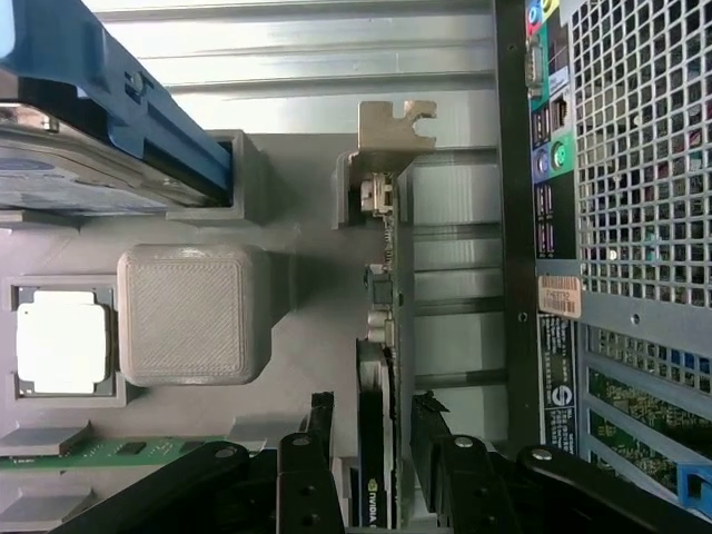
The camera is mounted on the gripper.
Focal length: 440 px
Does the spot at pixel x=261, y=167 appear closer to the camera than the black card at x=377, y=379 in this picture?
No.

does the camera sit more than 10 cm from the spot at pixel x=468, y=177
Yes.

